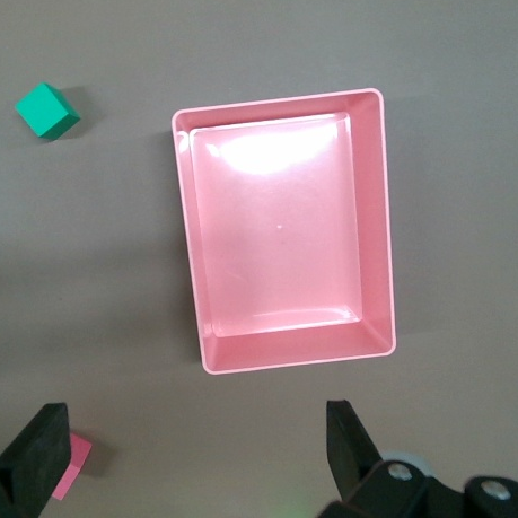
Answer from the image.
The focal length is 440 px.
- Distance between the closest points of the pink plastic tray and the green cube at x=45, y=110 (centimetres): 13.3 centimeters
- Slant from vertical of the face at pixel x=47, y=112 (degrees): 89 deg
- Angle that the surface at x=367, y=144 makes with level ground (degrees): 86 deg
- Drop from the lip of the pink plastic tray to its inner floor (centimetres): 9.3 centimeters
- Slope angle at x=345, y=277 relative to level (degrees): 1 deg
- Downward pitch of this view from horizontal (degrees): 78 deg
